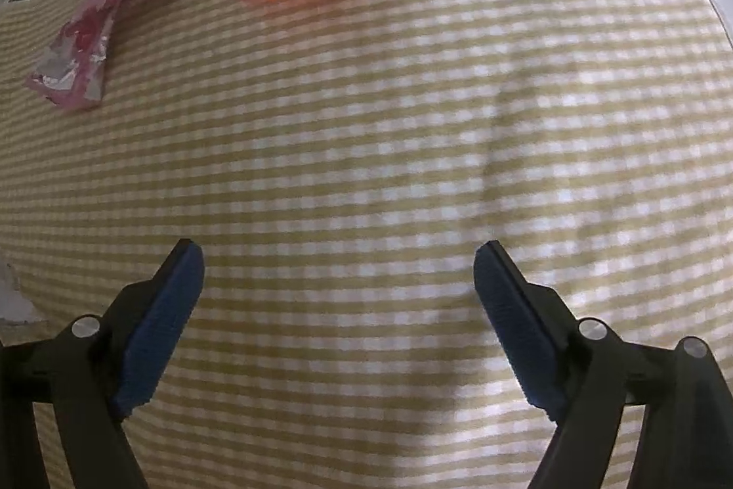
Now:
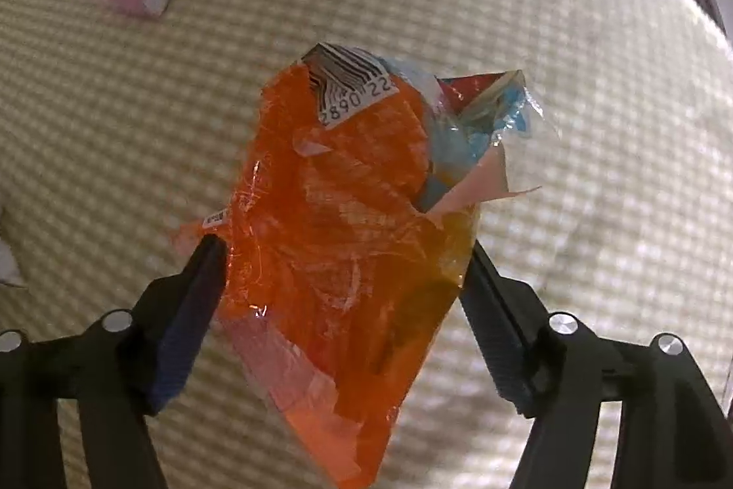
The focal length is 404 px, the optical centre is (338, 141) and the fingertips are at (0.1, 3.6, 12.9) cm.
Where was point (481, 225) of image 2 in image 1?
[400, 130]
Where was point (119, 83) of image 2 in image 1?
[89, 166]
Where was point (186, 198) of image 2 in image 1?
[161, 227]
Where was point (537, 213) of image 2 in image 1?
[452, 95]
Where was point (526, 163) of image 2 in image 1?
[422, 58]
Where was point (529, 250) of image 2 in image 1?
[459, 131]
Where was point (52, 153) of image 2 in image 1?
[63, 244]
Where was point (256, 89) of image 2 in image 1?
[183, 118]
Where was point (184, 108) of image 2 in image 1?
[139, 160]
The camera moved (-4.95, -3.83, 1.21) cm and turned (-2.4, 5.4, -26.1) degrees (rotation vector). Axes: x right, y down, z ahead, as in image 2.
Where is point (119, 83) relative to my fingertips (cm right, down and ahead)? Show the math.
Same point in image 1: (89, 166)
Lens distortion: too large to triangulate
Depth: about 19.9 cm
Right of the camera: about -12.2 cm
Down from the camera: about -3.2 cm
Offset = (right, down, depth) - fingertips = (-12.2, -3.2, 19.9) - (0.1, 3.6, 12.9) = (-12.3, -6.8, 7.0) cm
Between the fingers? no
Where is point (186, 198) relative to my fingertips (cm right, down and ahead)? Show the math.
Same point in image 1: (161, 227)
Lens distortion: too large to triangulate
Depth: about 17.3 cm
Right of the camera: about -6.9 cm
Down from the camera: about 2.6 cm
Offset = (right, down, depth) - fingertips = (-6.9, 2.6, 17.3) - (0.1, 3.6, 12.9) = (-7.0, -1.0, 4.4) cm
Between the fingers? no
